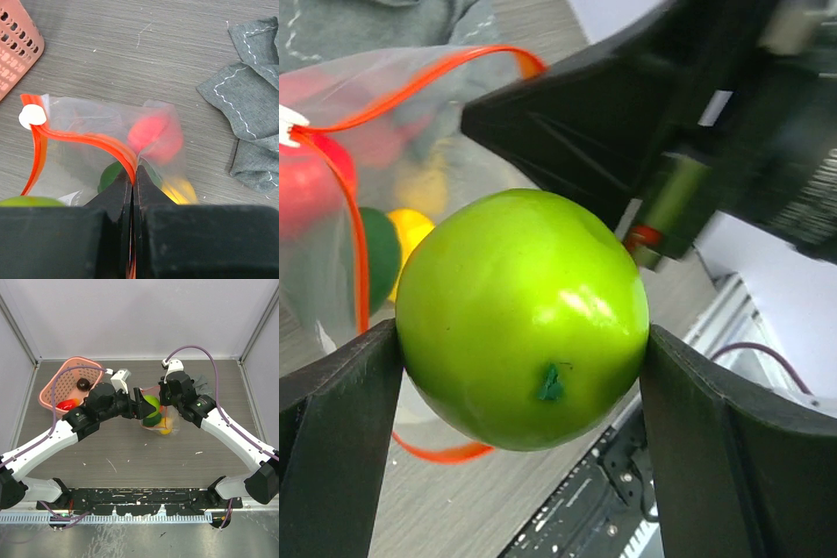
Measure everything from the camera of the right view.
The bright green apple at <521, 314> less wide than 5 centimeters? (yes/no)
no

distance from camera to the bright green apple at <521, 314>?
11.2 centimeters

